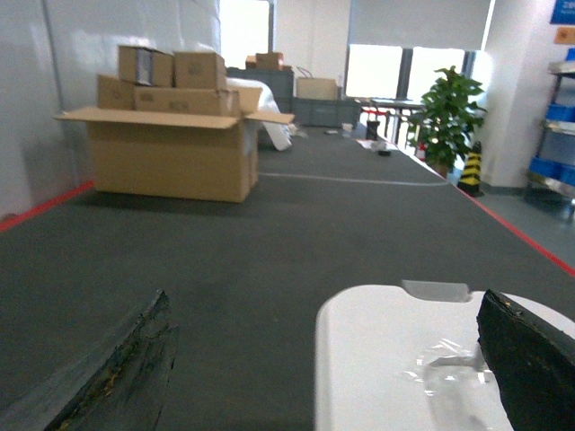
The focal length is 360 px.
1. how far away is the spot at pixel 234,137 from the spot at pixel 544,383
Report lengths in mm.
Approximately 998 mm.
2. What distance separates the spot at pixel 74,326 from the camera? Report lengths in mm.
Approximately 537 mm.
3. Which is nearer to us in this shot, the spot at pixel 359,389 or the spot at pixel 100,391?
The spot at pixel 100,391.
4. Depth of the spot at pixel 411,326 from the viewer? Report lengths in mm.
Approximately 307 mm.
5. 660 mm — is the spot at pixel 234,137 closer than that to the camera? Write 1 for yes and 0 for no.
0
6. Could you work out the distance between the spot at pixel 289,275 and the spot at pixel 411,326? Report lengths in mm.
Approximately 420 mm.
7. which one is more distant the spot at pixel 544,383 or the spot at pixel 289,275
The spot at pixel 289,275.
